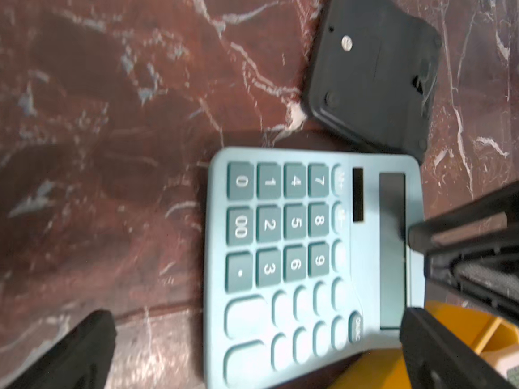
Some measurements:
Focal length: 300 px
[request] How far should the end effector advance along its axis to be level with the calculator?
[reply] 65 millimeters
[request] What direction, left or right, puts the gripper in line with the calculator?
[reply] right
